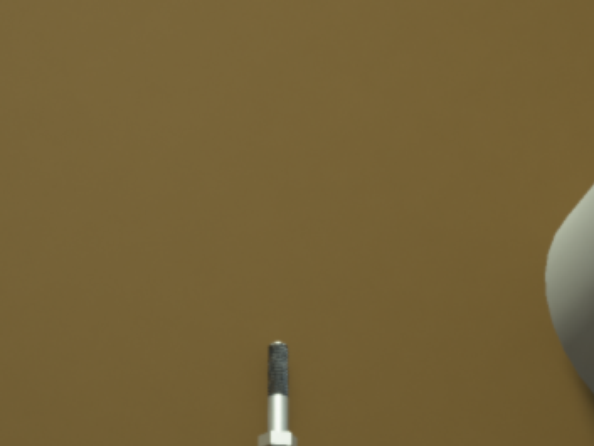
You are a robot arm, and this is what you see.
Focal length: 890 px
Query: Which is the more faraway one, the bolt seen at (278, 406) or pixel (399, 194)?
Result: pixel (399, 194)
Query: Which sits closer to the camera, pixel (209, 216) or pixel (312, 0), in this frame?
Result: pixel (209, 216)
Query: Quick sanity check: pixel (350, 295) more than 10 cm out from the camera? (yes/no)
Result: yes
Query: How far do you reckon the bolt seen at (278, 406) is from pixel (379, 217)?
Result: 5.3 cm
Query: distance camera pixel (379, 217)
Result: 19.9 cm
